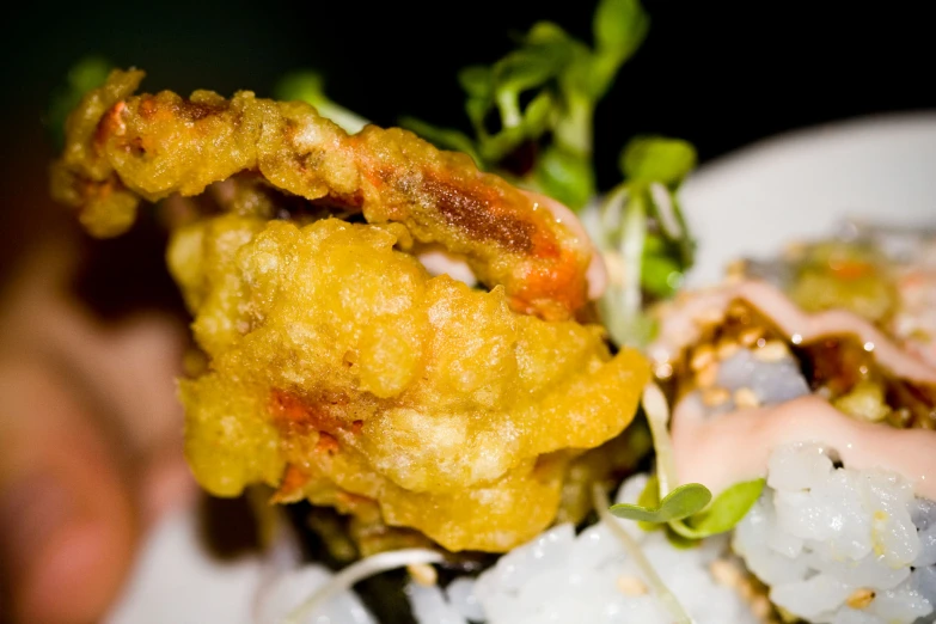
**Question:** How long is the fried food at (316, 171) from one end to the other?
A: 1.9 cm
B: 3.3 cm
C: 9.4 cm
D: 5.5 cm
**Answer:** D: 5.5 cm

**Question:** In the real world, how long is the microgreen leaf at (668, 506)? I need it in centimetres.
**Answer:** 1.1 cm

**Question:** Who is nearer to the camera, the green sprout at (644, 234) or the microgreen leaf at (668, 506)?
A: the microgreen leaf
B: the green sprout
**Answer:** A: the microgreen leaf

